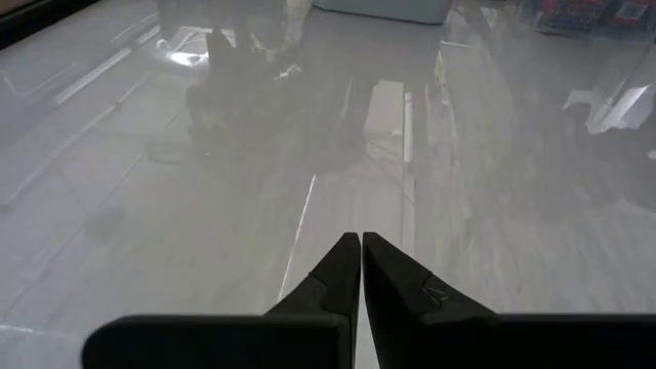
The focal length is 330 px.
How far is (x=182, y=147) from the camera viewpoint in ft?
0.76

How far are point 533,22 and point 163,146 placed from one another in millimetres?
486

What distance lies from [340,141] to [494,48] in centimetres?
26.9

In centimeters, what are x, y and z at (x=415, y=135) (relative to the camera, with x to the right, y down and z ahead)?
(6.6, -4.1, 26.1)

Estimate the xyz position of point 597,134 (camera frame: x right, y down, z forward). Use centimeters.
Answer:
(23.0, -4.6, 28.3)

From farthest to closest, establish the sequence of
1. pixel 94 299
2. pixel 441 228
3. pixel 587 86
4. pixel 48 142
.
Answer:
pixel 587 86, pixel 48 142, pixel 441 228, pixel 94 299

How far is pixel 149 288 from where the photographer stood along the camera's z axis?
0.524 ft

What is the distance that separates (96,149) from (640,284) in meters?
0.34

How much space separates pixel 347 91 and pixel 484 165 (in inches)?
5.19

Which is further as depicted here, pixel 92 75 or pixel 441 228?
pixel 92 75

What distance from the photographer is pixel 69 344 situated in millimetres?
140

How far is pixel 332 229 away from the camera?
0.19 meters

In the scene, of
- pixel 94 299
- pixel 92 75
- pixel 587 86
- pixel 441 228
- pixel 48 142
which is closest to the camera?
pixel 94 299

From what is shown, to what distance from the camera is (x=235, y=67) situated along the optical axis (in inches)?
12.33

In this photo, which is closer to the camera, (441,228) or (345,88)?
(441,228)

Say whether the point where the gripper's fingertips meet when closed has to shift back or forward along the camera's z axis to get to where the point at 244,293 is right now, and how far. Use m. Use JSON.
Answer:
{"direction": "forward", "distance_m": 0.052}

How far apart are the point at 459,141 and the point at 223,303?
20.5cm

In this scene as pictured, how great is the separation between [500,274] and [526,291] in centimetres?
1.5

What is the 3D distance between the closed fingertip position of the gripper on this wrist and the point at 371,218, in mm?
92

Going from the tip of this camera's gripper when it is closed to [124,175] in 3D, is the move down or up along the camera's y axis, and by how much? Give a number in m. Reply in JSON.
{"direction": "up", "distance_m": 0.027}

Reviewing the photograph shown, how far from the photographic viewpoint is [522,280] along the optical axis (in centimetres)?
17.9

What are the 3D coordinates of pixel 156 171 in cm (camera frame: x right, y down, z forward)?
(-11.3, -1.0, 21.3)

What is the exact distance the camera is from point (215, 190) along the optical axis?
0.21 metres

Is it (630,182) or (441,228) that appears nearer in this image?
(441,228)

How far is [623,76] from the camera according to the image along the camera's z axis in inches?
14.44

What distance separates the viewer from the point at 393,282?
0.07m

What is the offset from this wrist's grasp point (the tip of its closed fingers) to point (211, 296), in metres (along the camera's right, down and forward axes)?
(-0.068, 0.034, 0.050)
